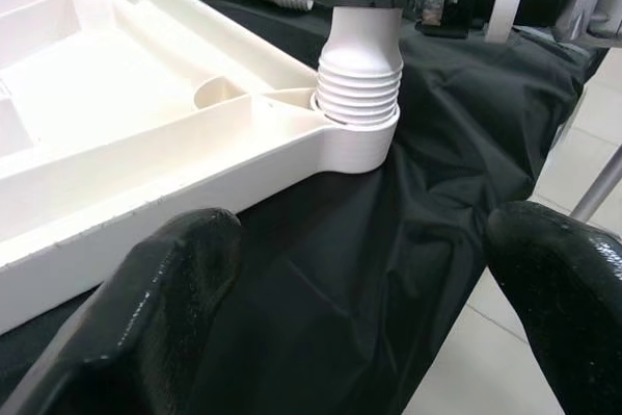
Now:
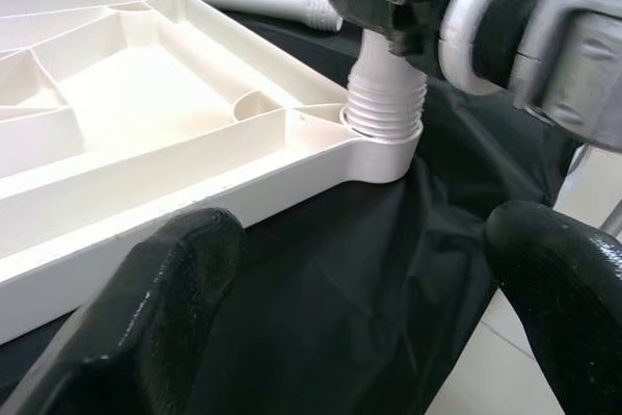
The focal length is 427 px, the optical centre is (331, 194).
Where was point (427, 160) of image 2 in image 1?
[404, 146]
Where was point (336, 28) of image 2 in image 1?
[308, 7]
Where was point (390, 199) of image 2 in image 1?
[367, 189]
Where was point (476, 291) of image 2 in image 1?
[457, 283]
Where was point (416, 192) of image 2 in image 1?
[394, 181]
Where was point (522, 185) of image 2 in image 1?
[502, 169]
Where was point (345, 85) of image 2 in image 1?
[315, 68]
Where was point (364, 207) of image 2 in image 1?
[340, 197]
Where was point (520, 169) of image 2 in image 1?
[500, 151]
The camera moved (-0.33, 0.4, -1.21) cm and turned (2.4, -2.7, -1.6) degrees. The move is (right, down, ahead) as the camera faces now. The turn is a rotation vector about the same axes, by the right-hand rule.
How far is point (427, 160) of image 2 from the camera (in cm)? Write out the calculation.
Same point in image 1: (404, 146)
Lens distortion: small
Corrected for the turn = (404, 146) rotated by (-2.4, 2.7, 1.6) degrees = (426, 166)
Shift in y = 166 - 160 = 6 px, too small to triangulate
Depth by eye ≈ 27.1 cm
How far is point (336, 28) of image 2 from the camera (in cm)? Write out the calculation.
Same point in image 1: (308, 7)
Lens distortion: small
Corrected for the turn = (308, 7) rotated by (-2.4, 2.7, 1.6) degrees = (333, 28)
Shift in x = 333 - 336 = -3 px, too small to triangulate
Depth by eye ≈ 39.5 cm
